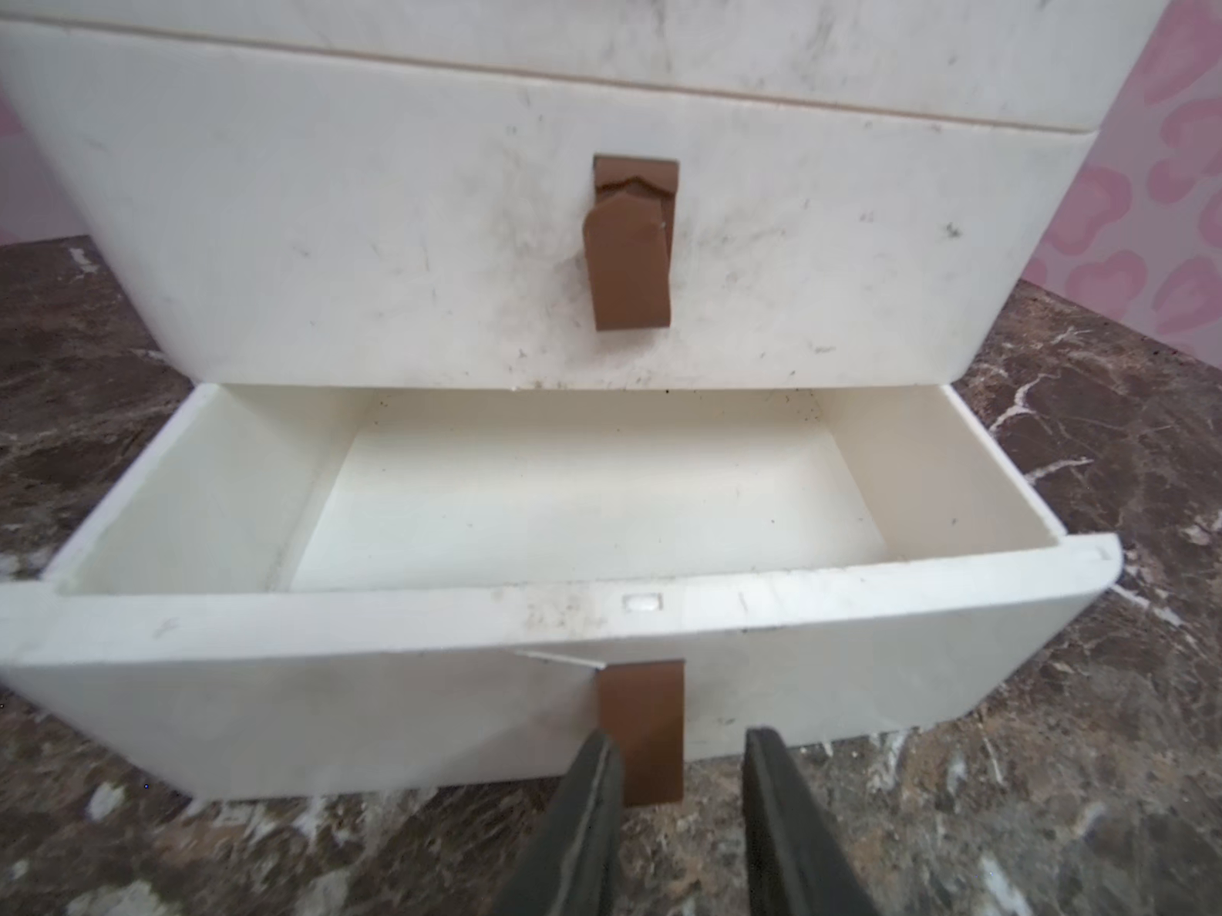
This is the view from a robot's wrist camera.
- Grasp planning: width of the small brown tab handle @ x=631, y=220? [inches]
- 0.8 in.
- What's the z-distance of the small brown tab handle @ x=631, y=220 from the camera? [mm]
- 122 mm.
